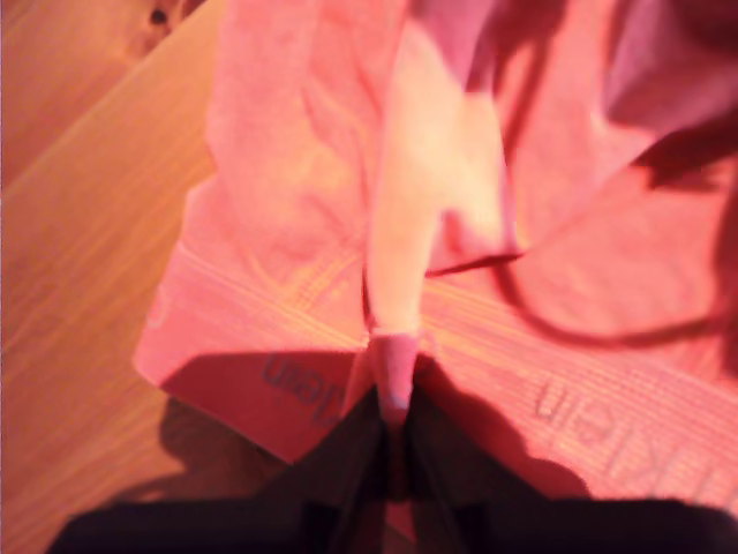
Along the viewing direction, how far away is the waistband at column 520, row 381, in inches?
about 5.3 inches
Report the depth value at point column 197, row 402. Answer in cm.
about 15.6 centimeters
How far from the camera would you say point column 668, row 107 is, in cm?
about 13.1 centimeters
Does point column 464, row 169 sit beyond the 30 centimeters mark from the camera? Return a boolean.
false
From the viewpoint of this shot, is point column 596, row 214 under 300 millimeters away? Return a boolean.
true
